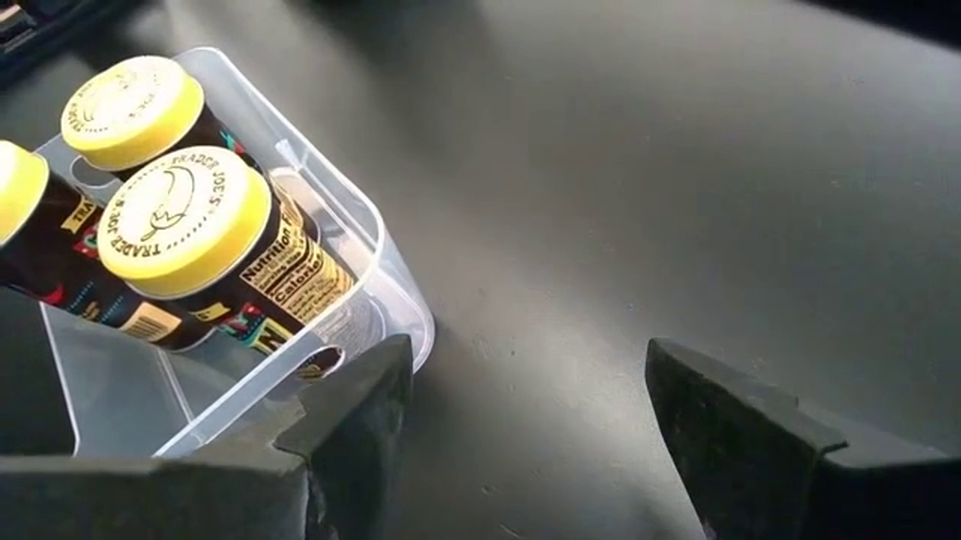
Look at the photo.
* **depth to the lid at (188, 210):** 0.141 m
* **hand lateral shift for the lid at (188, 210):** 0.098 m to the left
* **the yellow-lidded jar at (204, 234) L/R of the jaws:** left
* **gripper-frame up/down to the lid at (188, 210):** 0.023 m up
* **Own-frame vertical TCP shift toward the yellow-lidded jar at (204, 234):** up
